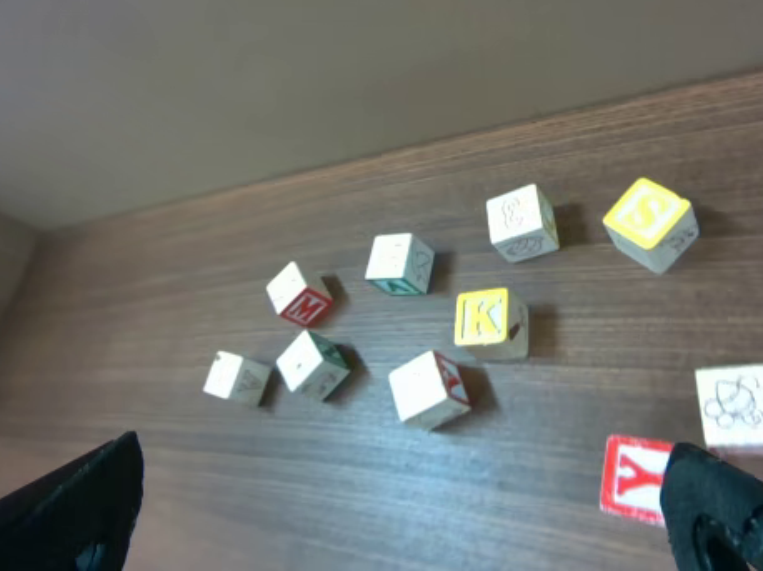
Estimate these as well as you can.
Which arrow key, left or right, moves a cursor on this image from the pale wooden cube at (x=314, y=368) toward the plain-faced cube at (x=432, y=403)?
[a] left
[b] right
b

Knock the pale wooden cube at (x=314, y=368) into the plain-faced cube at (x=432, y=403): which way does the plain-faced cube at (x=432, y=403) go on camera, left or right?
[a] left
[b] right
b

